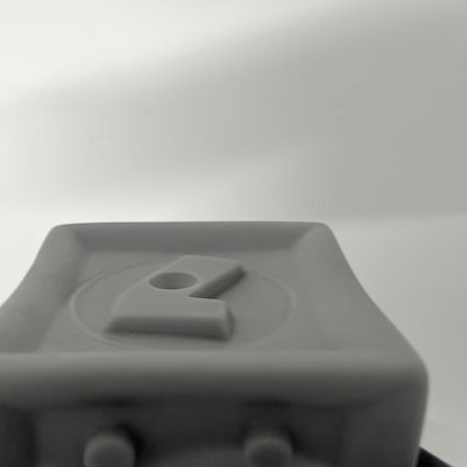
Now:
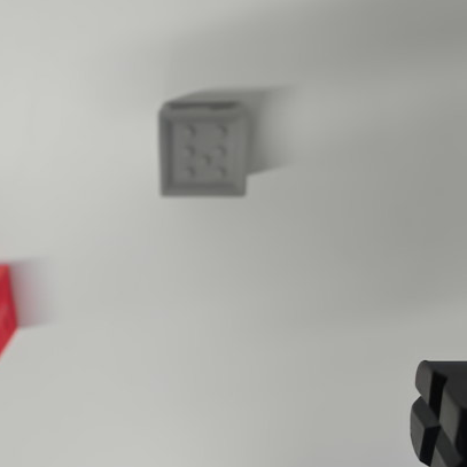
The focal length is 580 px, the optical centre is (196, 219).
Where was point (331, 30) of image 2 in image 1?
[435, 4]
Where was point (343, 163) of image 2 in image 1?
[448, 244]
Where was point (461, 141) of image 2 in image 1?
out of view
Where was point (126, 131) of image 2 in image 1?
[56, 192]
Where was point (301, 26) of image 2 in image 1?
out of view
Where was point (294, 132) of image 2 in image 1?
[361, 191]
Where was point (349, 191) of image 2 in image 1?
[456, 291]
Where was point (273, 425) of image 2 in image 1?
out of view
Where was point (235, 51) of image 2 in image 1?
[255, 44]
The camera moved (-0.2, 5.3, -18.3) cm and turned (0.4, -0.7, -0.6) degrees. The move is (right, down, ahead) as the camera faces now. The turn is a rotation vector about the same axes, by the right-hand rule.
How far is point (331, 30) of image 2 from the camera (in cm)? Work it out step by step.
Match in image 1: (435, 4)
Lens distortion: small
Corrected for the turn = (435, 4) rotated by (-0.4, 0.7, 0.6) degrees = (445, 10)
Disparity in x = 445 − 331 = 114 px
Pixels from centre = 445 − 196 = 249 px
Depth = (focal length × move right − pixels from centre × move ahead) / disparity = (580 × (-0.2) − 249 × (-18.3)) / 114 = (-116 − (-4556.7)) / 114 = 4440.7 / 114 = 39.0 cm
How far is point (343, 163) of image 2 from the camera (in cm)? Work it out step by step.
Match in image 1: (448, 244)
Lens distortion: small
Corrected for the turn = (448, 244) rotated by (-0.4, 0.7, 0.6) degrees = (456, 251)
Disparity in x = 456 − 343 = 113 px
Pixels from centre = 456 − 196 = 260 px
Depth = (focal length × move right − pixels from centre × move ahead) / disparity = (580 × (-0.2) − 260 × (-18.3)) / 113 = (-116 − (-4758)) / 113 = 4642 / 113 = 41.1 cm
